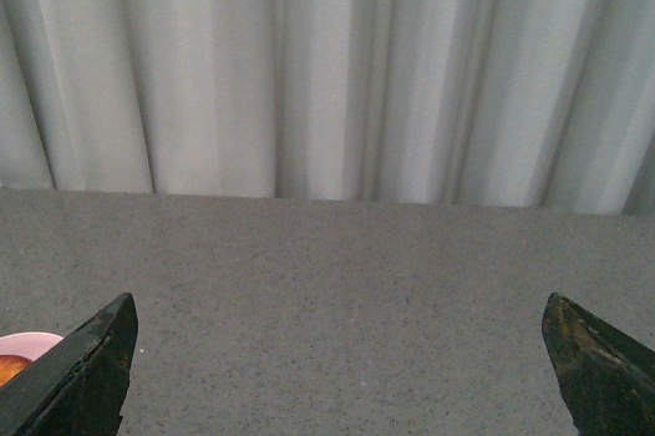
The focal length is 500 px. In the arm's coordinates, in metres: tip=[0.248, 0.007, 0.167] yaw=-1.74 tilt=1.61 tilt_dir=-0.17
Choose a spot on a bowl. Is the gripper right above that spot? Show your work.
Bowl: at (30, 344)
Going straight down, the gripper lands: below the picture
Error right in the picture ≈ -0.229 m
Error up in the picture ≈ 0.228 m
Picture right, in the arm's axes = (cos(yaw), sin(yaw)) = (cos(-1.74), sin(-1.74)) = (-0.168, -0.986)
Picture up, in the arm's axes = (-sin(yaw), cos(yaw)) = (0.986, -0.168)
Move = error right * picture right + error up * picture up = -0.229 * (-0.168, -0.986) + 0.228 * (0.986, -0.168) = (0.263, 0.187) m
Goal = tip + move = (0.248, 0.007) + (0.263, 0.187) = (0.511, 0.194) m
Distance to move = sqrt(0.263^2 + 0.187^2) = 0.323 m
Lined up (within 0.02 m)? 0.323 >= 0.02, so no
